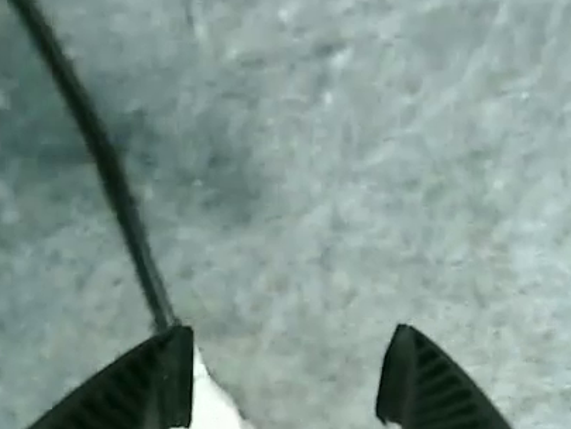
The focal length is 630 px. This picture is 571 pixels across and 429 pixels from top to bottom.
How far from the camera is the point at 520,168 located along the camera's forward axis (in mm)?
158

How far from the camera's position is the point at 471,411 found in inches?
3.98

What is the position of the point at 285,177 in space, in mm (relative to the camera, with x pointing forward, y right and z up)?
(159, 0, 9)

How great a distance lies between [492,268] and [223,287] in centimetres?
6.9

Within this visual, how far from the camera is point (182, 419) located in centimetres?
11.6

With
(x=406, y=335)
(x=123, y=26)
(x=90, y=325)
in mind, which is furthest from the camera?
(x=90, y=325)

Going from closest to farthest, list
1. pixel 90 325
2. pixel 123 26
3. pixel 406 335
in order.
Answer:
pixel 406 335, pixel 123 26, pixel 90 325

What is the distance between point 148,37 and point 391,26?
5.7 centimetres

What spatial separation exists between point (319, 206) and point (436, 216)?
1.15 inches

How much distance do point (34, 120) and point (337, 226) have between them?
0.080 meters

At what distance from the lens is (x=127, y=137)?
0.156 meters

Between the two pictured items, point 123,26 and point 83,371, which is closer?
point 123,26

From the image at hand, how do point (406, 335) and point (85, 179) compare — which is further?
point (85, 179)

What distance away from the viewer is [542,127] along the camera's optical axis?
0.156 meters

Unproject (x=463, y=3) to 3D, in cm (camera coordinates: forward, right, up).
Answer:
(14.9, 4.0, 4.8)

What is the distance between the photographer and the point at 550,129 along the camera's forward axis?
156mm

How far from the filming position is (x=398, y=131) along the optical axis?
156 millimetres

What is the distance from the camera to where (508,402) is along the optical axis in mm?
176

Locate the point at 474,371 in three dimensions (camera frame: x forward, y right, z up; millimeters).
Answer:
(174, 51, -42)

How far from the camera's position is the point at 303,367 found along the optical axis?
0.567 ft

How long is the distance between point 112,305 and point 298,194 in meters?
0.059
